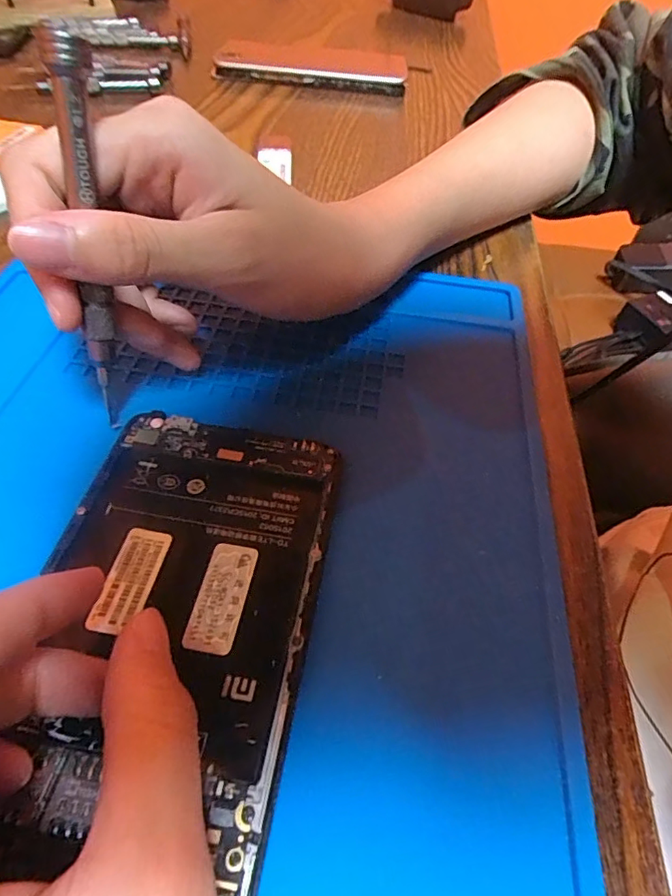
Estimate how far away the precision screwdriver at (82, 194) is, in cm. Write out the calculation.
Edges: (52, 20), (115, 425)
True size parallel to the image plane ≈ 11.7 cm
Apparent size = √((115 - 52)² + (425 - 20)²) = 410 px
Focal length ≈ 530 px
Distance from the camera = focal length · true size / apparent size = 530 · 11.7 / 410 = 15.1 cm
